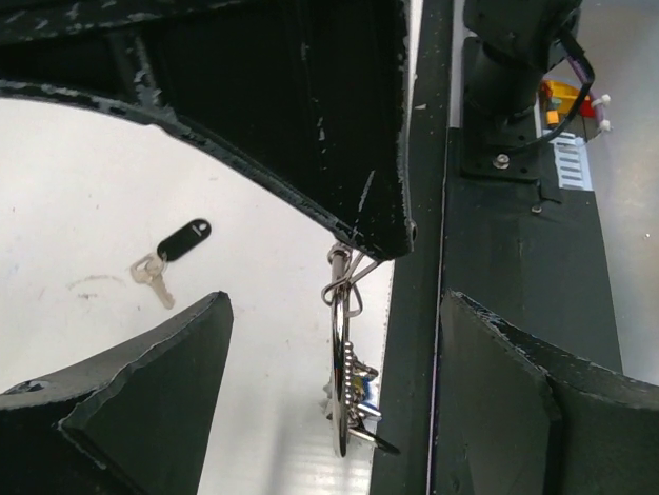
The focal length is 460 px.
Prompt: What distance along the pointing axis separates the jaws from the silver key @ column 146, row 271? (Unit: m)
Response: That'd be 0.135 m.

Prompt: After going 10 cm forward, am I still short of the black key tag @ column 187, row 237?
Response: Yes.

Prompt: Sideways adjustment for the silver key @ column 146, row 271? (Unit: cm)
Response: Estimate: 15.5 cm left.

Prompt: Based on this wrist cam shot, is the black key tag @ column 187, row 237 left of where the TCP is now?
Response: Yes.

